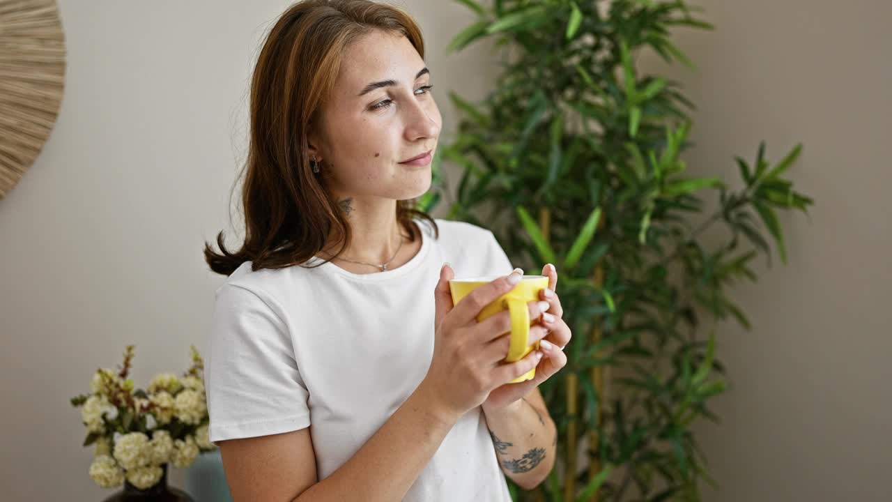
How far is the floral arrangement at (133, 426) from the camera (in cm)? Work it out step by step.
Edges: (70, 404), (206, 404)
Physical span ≈ 25.4 cm
Span in the image = 206 - 70 = 136 px
Focal length ≈ 740 px
Depth = focal length * physical span / span in the image = 740 * 25.4 / 136 = 138.2 cm
